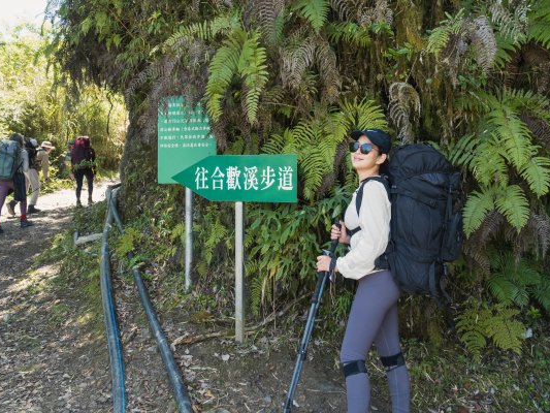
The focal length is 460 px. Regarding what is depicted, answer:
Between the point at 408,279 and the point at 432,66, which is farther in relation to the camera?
the point at 432,66

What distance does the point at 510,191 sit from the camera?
334 cm

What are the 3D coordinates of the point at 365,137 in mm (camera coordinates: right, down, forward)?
(576, -435, 2941)

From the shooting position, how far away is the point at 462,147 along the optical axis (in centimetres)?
351

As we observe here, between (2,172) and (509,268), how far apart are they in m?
8.47

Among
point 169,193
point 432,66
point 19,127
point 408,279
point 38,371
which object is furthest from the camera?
point 19,127

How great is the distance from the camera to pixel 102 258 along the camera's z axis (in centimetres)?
583

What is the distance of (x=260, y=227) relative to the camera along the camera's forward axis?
162 inches

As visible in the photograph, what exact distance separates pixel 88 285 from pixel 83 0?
12.1 feet

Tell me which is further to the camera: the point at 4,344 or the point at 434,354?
the point at 4,344

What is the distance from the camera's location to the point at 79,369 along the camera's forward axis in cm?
419

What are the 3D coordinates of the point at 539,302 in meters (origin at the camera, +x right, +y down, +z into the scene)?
(2.49, 0.90, 4.39)

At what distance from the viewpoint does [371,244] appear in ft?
8.89

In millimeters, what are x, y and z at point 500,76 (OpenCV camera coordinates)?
(1789, -1026, 3685)

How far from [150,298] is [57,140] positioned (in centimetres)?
1386

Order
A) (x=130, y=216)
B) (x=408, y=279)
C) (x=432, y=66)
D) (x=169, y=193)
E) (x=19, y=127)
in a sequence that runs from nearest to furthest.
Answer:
(x=408, y=279), (x=432, y=66), (x=169, y=193), (x=130, y=216), (x=19, y=127)

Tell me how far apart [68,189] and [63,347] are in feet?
39.6

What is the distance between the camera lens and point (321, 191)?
3743 millimetres

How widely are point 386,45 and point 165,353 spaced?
3056 mm

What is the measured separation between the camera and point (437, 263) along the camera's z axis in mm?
2776

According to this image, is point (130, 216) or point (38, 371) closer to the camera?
point (38, 371)

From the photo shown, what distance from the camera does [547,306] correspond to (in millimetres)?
4250

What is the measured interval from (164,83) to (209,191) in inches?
43.3
